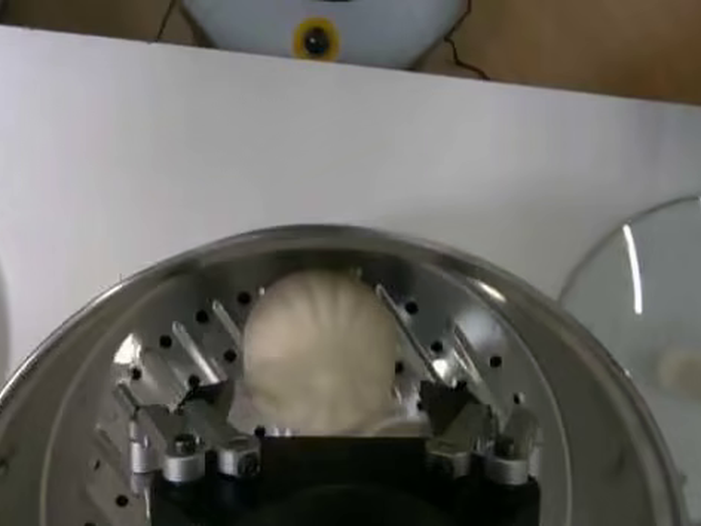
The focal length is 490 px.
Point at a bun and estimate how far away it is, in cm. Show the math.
Location: (320, 349)
Edges: (242, 352), (398, 352)
Span in the image = 398 - 242 = 156 px
Real span: about 7.7 cm
Depth = focal length * real span / span in the image = 490 * 7.7 / 156 = 24.2 cm
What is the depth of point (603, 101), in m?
0.407
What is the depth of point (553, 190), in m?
0.408
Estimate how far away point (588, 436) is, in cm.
24.0
